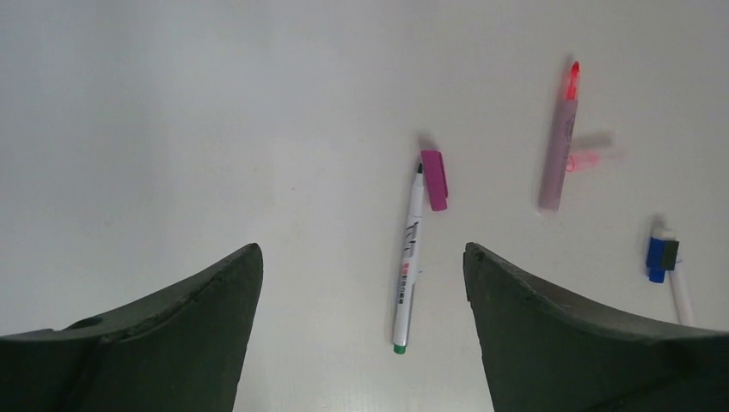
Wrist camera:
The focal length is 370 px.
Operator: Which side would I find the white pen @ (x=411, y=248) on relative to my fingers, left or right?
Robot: right
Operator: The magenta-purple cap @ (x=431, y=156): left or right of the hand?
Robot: right
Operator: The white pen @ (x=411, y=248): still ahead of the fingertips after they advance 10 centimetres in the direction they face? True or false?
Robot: false
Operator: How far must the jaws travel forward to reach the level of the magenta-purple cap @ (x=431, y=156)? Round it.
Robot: 0.10 metres
